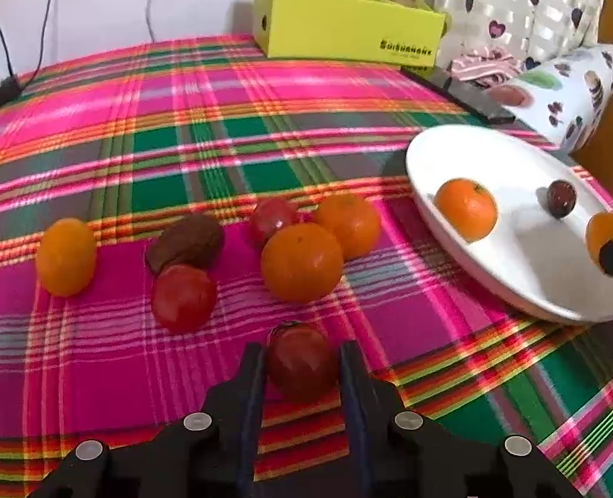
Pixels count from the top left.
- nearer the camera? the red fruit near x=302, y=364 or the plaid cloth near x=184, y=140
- That's the red fruit.
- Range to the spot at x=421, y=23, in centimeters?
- The depth is 44.6 cm.
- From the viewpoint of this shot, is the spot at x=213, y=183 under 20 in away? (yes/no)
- Yes
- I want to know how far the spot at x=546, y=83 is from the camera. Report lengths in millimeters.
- 525 mm from the camera.
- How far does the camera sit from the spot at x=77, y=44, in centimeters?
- I'd say 50.9 cm.
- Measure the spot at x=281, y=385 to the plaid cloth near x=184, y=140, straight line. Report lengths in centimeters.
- Approximately 21.9 cm.
